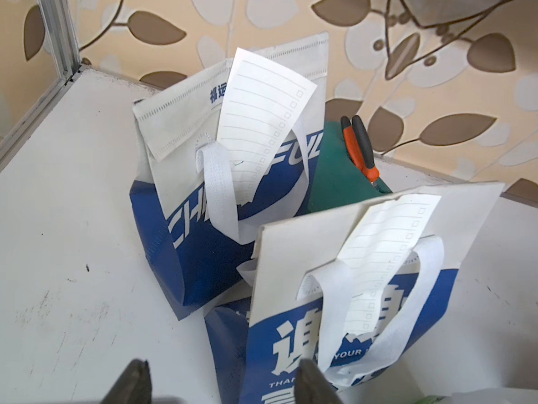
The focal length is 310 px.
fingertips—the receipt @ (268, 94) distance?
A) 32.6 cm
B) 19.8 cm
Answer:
B
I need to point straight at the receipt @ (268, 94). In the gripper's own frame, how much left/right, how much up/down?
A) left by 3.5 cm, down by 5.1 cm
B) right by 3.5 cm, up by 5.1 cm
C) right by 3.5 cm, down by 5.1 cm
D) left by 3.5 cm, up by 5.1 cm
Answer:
B
